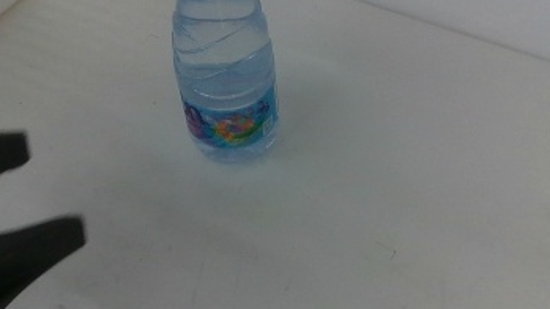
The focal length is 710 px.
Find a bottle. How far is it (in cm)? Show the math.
Location: (224, 62)
Edges: (174, 52), (267, 34)
Span in the image = sqrt((267 - 174)^2 + (52 - 34)^2) = 95 px
Real span ≈ 5.8 cm
Depth = focal length * real span / span in the image = 710 * 5.8 / 95 = 43.3 cm
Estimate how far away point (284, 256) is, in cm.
46.1
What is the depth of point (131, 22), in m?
0.601
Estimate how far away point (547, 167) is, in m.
0.500
